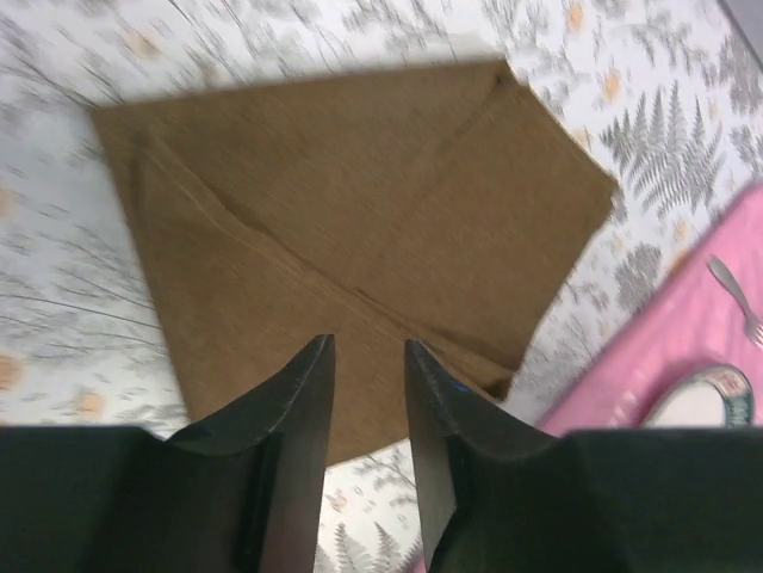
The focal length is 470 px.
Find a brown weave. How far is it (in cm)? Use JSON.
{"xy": [379, 209], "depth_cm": 27.8}
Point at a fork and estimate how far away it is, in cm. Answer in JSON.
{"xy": [754, 327], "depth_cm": 49.0}
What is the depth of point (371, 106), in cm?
26.4
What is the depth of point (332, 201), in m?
0.266
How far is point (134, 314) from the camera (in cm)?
23.9
